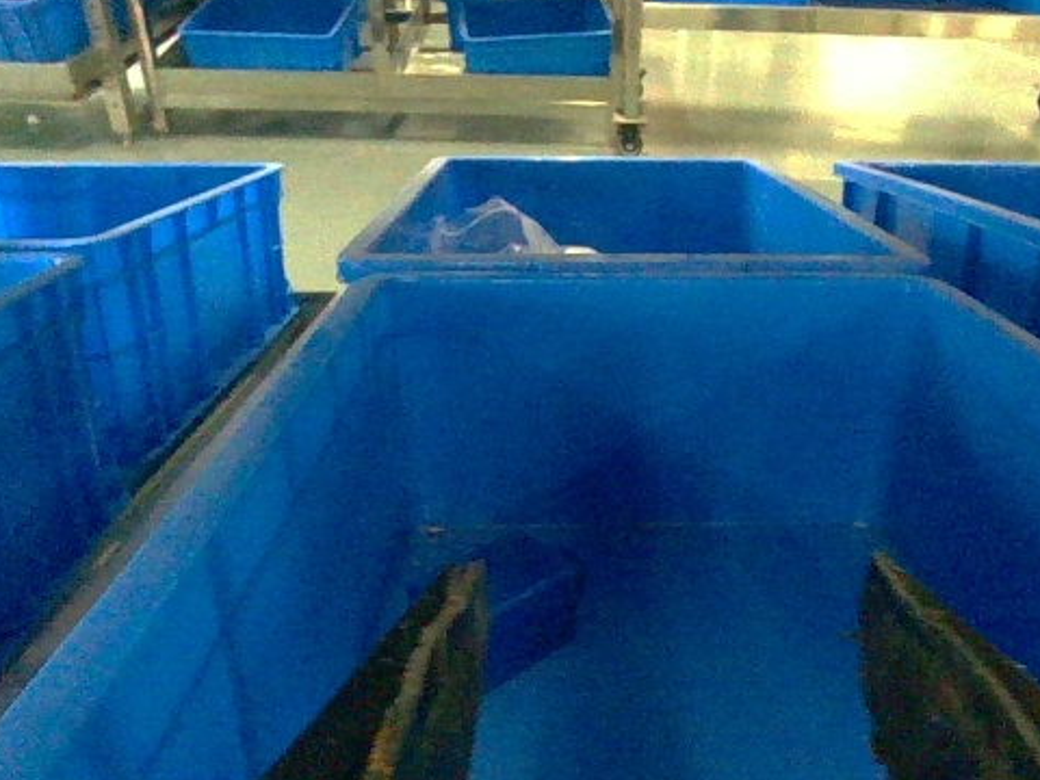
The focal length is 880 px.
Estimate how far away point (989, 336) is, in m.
0.40
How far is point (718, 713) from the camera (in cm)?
38.9
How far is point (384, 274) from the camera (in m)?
0.47
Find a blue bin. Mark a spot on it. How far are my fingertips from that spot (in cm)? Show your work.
Where the fingertips would meet: at (671, 604), depth ~ 10.0 cm
Blue bin: at (655, 215), depth ~ 93.7 cm
Forward = object depth - fingertip depth = 93.7 - 10.0 = 83.7 cm
Right of the fingertips ~ 5.5 cm
Down from the fingertips ~ -22.7 cm
Total distance = sqrt(forward**2 + right**2 + down**2) = sqrt(83.7**2 + 5.5**2 + (-22.7)**2) = 86.9 cm
